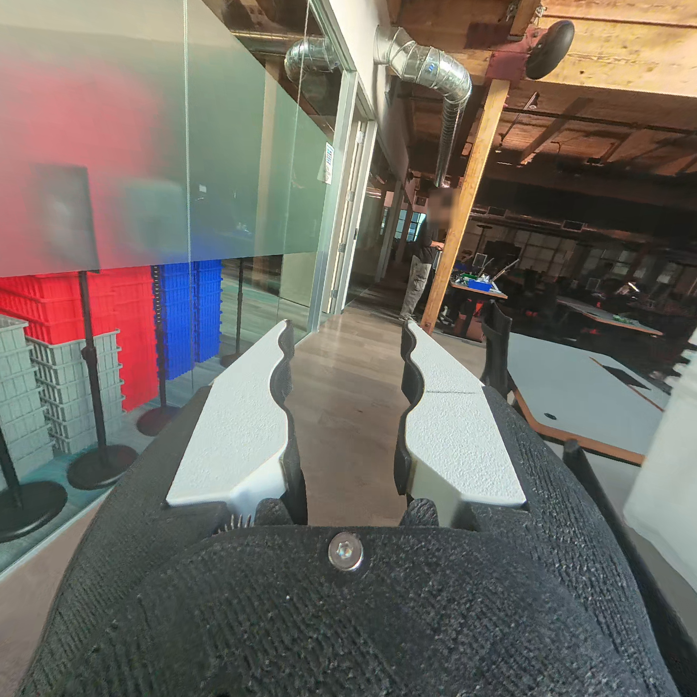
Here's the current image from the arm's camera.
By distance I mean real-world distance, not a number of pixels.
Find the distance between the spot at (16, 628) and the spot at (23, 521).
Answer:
373 millimetres
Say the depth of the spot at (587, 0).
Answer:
2675 millimetres
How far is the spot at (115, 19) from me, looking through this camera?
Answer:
818 millimetres
